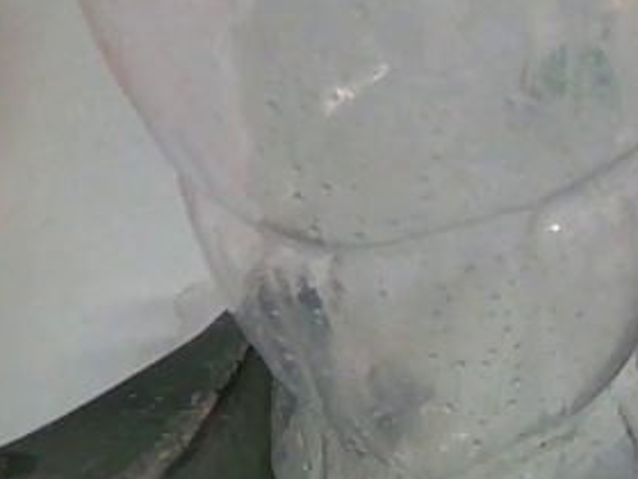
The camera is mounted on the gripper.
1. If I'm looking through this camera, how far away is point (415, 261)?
About 3.7 in.
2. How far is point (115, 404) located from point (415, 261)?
Best guess: 1.3 in.
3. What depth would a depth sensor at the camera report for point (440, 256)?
3.7 in, roughly.
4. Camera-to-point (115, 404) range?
That's 3.9 in.
